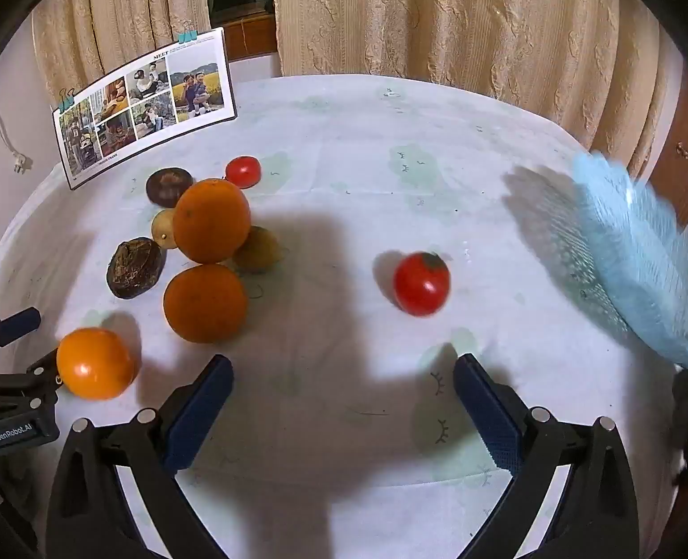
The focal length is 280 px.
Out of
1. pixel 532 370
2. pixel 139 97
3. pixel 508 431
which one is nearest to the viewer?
pixel 508 431

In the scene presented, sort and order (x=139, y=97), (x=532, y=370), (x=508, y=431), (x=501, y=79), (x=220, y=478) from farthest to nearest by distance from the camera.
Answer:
(x=501, y=79)
(x=139, y=97)
(x=532, y=370)
(x=220, y=478)
(x=508, y=431)

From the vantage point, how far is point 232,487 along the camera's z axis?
0.262 ft

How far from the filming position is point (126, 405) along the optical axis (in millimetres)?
94

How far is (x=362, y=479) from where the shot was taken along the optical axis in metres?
0.084

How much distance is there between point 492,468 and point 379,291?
0.330 feet

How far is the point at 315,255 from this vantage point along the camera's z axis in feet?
0.491

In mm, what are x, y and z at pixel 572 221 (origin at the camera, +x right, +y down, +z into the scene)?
(202, -52, 175)

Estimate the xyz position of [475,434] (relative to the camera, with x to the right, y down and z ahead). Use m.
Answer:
(0.055, 0.065, 0.092)

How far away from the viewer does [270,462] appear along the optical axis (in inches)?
3.46

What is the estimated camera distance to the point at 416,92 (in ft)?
1.091

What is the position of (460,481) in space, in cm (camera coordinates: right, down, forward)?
(4.7, 8.1, 8.0)

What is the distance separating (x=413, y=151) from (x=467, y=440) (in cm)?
22.5

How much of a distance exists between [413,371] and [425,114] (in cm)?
31.2

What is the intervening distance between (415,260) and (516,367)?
72 mm

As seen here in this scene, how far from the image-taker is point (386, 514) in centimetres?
7.5

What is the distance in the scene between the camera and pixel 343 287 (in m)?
0.137

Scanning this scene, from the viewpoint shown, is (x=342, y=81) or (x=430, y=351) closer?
(x=430, y=351)

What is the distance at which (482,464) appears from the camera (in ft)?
0.275

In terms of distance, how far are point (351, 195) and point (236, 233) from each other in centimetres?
9.5

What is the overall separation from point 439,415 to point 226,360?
9.0 centimetres

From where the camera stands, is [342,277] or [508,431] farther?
[342,277]
